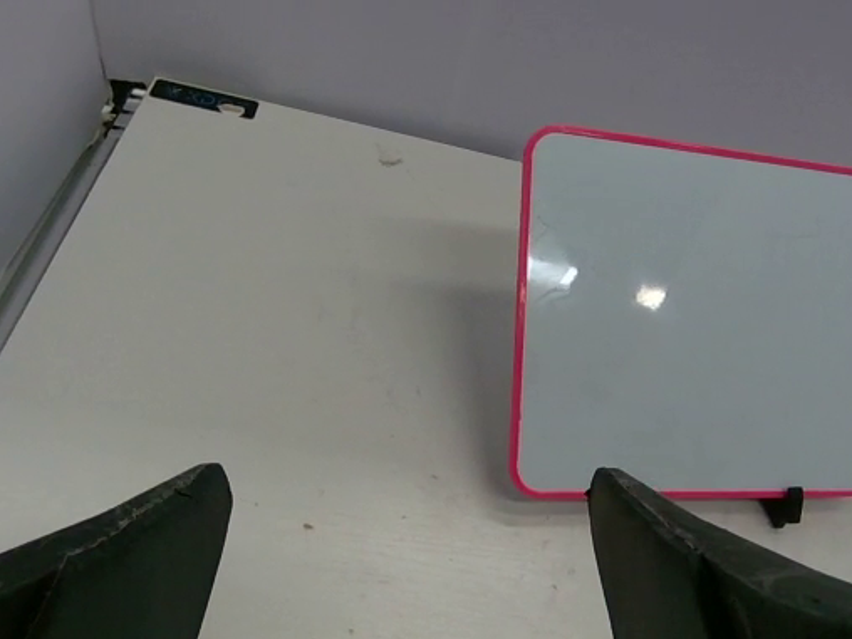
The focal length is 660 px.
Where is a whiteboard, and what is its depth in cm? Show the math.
Pixel: (708, 290)
Edge pixels: (695, 495), (715, 150)
Apparent size = √((715 − 695)² + (495 − 150)²) = 346 px
Actual size ≈ 27.5 cm
Depth = focal length × actual size / apparent size = 660 × 27.5 / 346 = 52.5 cm
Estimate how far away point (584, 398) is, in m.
0.508
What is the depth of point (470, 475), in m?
0.525
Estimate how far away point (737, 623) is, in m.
0.077
